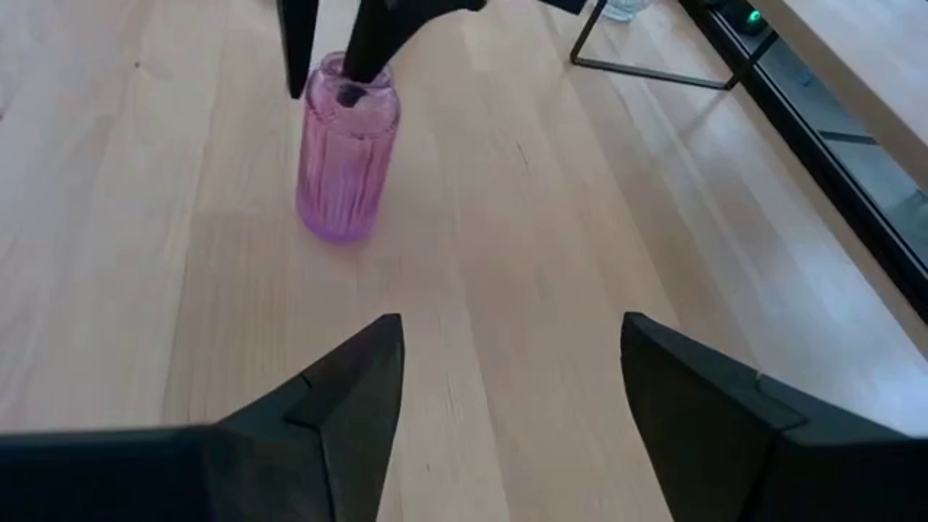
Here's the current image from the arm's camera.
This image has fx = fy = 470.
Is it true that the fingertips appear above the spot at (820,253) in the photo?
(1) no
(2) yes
1
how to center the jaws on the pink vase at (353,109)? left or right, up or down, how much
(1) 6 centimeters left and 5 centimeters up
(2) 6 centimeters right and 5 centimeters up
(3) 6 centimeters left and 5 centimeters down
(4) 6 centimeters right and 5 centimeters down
1
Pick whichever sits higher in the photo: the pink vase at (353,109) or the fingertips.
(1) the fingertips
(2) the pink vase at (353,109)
2
